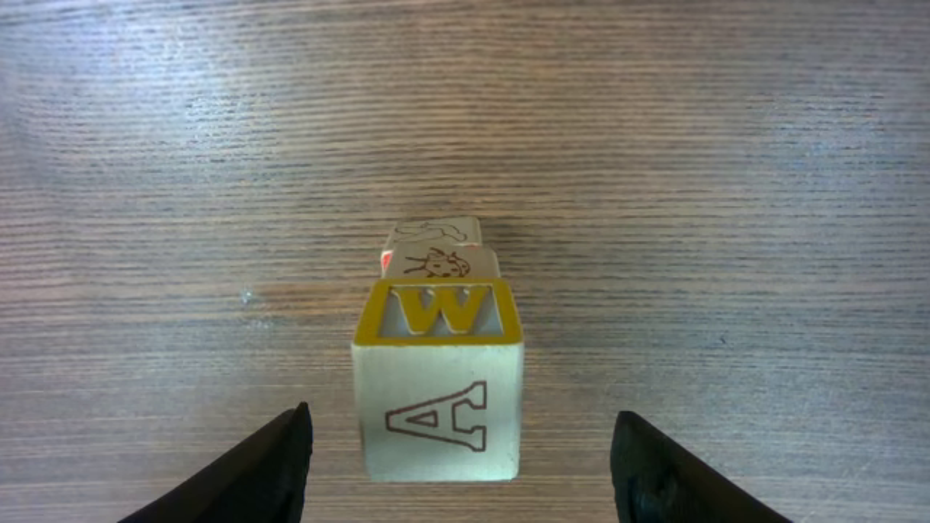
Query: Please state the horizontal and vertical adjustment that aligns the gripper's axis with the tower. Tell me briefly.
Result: Move the gripper 0.4 cm to the left and 1.6 cm up.
